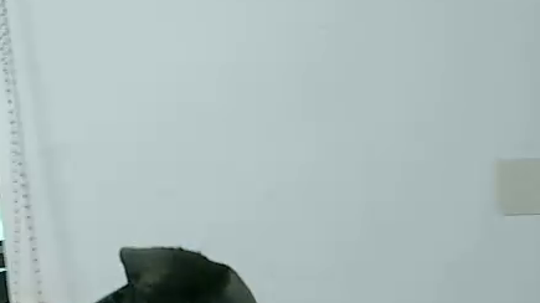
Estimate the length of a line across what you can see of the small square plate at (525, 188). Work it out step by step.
True size ≈ 6.1 cm
Opposite edges: (526, 158), (526, 215)
Size in the image = 215 - 158 = 57 px
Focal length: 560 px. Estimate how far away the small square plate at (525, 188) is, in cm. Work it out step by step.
Distance = focal length × true size / size in the image = 560 × 6.1 / 57 = 59.9 cm
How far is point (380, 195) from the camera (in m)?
0.629
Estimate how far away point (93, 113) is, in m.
0.696
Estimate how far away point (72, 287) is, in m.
0.704
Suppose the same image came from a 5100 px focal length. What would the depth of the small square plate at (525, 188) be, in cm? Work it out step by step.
Distance = focal length × true size / size in the image = 5100 × 6.1 / 57 = 545.8 cm
